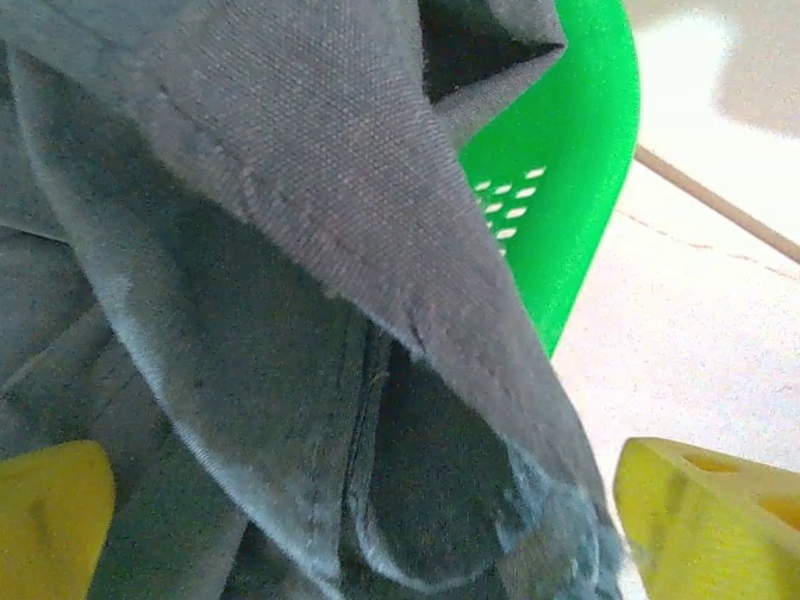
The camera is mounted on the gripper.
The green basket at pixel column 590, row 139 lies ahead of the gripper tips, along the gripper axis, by 8.7 centimetres.
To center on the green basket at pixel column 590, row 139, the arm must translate right.
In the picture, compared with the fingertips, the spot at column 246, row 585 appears lower.
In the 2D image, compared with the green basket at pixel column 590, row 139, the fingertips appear lower.
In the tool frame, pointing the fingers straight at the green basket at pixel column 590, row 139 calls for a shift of 6.5 centimetres to the right and 3.6 centimetres up.
